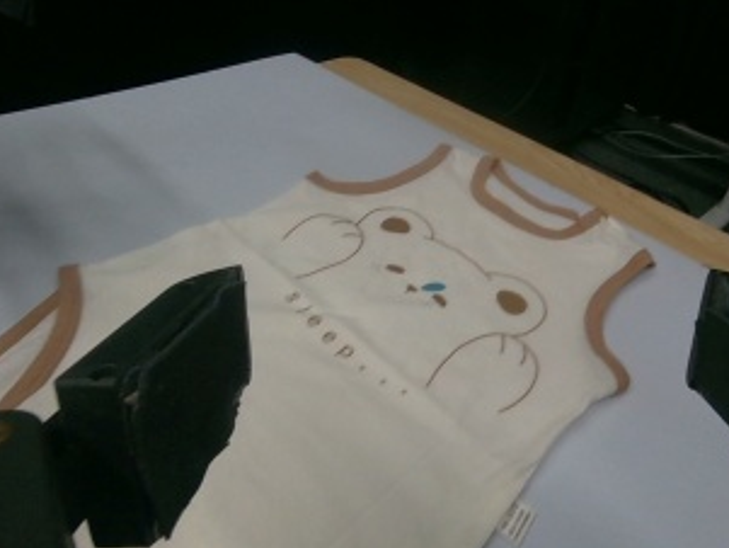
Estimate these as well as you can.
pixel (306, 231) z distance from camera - 40.1 centimeters
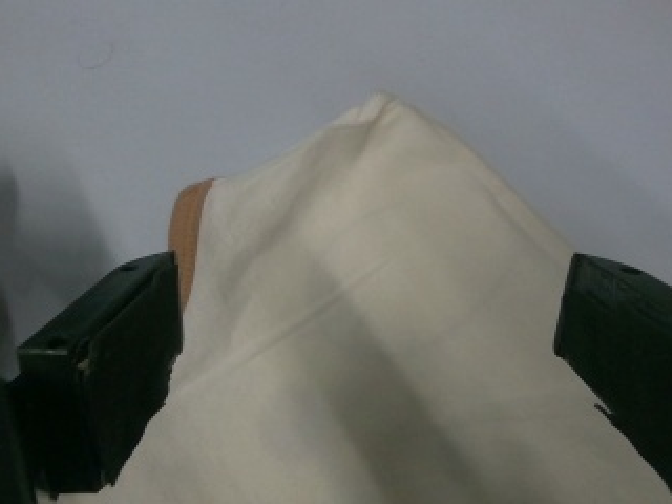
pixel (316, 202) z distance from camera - 17.6 centimeters
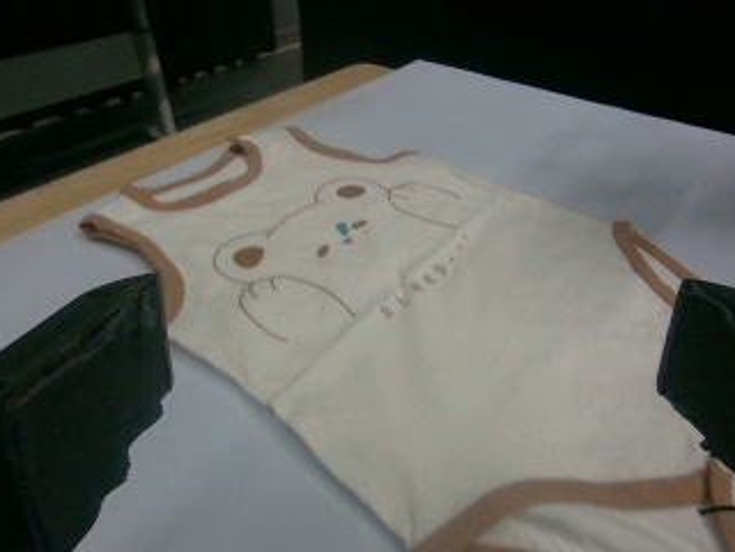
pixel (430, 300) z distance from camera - 31.2 centimeters
